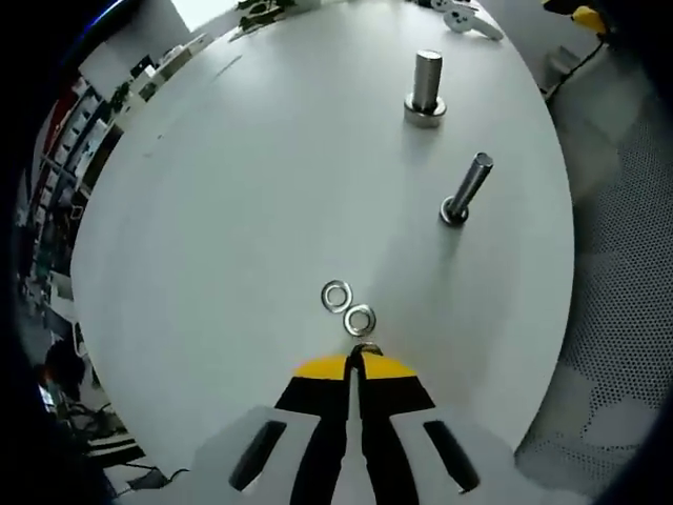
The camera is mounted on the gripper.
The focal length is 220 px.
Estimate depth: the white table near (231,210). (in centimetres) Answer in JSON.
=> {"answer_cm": 16.5}
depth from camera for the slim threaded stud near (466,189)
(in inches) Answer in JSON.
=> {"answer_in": 4.0}
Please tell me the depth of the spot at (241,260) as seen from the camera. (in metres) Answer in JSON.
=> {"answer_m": 0.152}
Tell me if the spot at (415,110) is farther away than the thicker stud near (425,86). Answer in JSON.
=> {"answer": true}
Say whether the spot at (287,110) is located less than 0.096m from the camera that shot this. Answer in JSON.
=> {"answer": false}
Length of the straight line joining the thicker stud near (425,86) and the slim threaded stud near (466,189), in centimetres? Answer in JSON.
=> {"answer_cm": 9.3}
